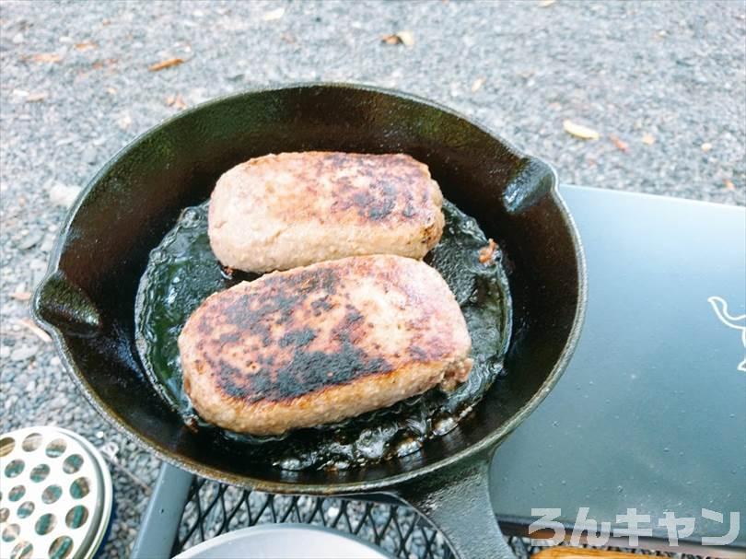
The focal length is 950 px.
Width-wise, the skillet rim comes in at nineteen centimetres.
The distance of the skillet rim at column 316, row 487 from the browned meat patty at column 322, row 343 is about six centimetres.
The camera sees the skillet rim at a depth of thirty-two centimetres.
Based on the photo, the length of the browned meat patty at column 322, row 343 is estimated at eleven centimetres.
